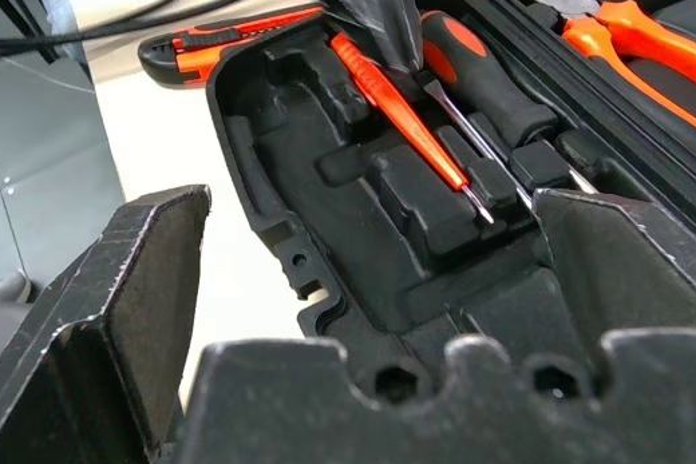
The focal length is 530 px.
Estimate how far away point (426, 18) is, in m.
0.255
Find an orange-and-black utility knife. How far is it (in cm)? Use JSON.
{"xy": [181, 59], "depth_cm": 27.2}
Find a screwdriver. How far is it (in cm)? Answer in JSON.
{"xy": [458, 56], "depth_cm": 24.1}
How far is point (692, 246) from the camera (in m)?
0.067
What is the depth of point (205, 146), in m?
0.256
